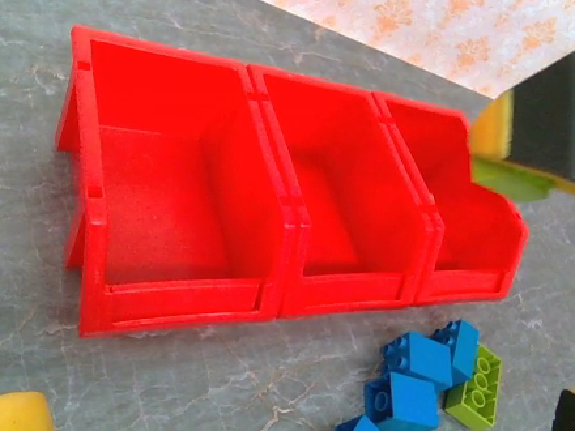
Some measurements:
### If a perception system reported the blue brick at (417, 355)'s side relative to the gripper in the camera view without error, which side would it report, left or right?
Right.

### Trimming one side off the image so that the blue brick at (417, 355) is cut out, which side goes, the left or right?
Right.

